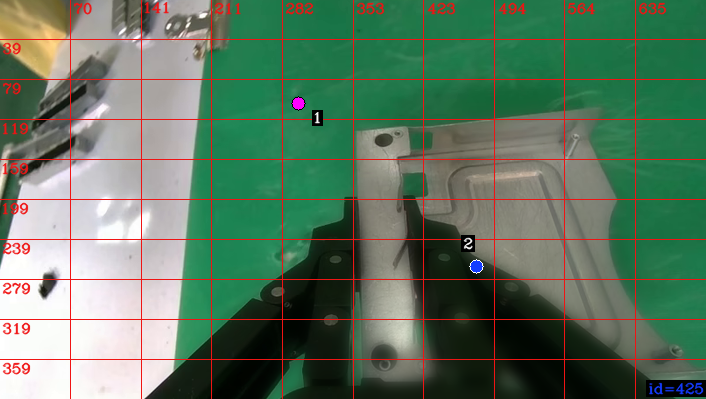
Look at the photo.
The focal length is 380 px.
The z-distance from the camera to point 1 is 25.5 centimetres.
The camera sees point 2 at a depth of 11.4 centimetres.
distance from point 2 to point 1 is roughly 18.0 centimetres
